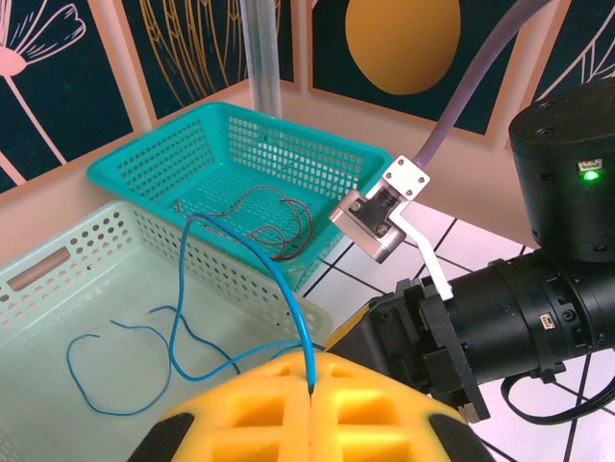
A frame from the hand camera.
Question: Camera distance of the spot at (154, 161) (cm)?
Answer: Approximately 58.0 centimeters.

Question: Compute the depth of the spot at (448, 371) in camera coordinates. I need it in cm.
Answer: Approximately 16.7 centimeters.

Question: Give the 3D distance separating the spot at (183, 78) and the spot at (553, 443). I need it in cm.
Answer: Approximately 66.0 centimeters.

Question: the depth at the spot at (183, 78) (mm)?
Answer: Approximately 600 millimeters.

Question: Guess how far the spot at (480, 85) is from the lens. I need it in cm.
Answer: Approximately 51.3 centimeters.

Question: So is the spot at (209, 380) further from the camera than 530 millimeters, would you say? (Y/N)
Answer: N.

